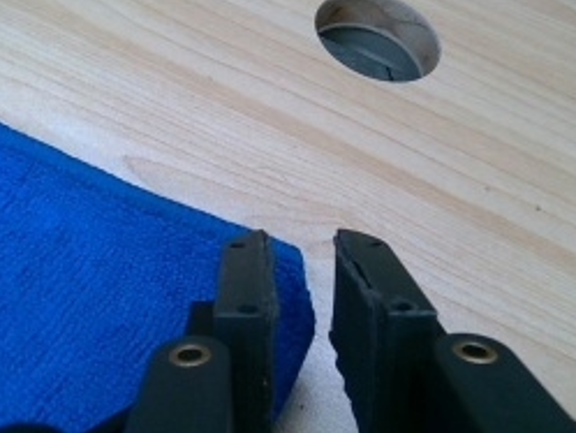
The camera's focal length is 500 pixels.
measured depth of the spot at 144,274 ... 12.8 centimeters.
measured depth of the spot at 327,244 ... 14.5 centimeters.
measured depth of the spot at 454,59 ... 20.1 centimeters.
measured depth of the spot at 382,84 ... 18.4 centimeters.
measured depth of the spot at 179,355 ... 6.7 centimeters.
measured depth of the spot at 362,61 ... 20.5 centimeters.
